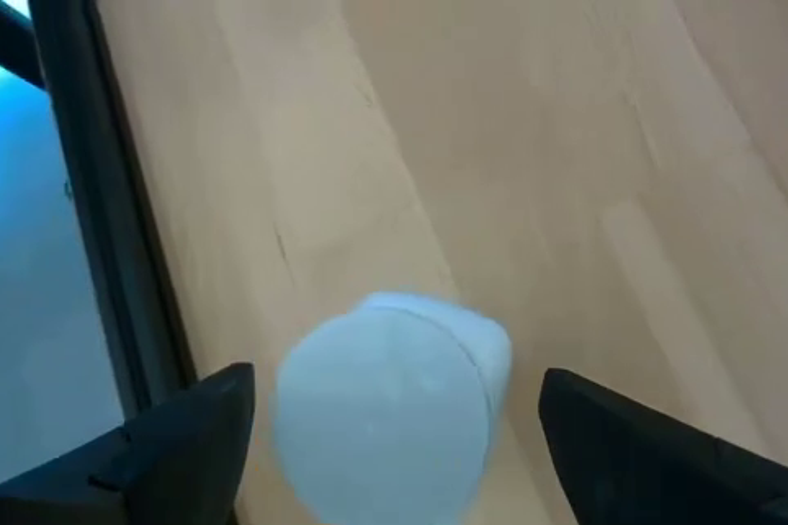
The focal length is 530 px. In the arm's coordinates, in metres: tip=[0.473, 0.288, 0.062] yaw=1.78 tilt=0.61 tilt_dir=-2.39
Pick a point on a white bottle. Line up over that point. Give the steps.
White bottle: at (373, 373)
Spot straight below the gripper: (400, 392)
Gap right in the image: about 0.002 m
Gap up in the image: about 0.003 m
Image right, in the arm's axes = (cos(yaw), sin(yaw)) = (cos(1.78), sin(1.78)) = (-0.208, 0.978)
Image up, in the arm's axes = (-sin(yaw), cos(yaw)) = (-0.978, -0.208)
Move = gap right * image right + gap up * image up = 0.002 * (-0.208, 0.978) + 0.003 * (-0.978, -0.208) = (-0.003, 0.001) m
New position = tip + move = (0.473, 0.288) + (-0.003, 0.001) = (0.470, 0.289) m
Length of the move = sqrt((-0.003)^2 + 0.001^2) = 0.003 m
Lined up before the move (within 0.02 m)? 0.003 < 0.02, so yes
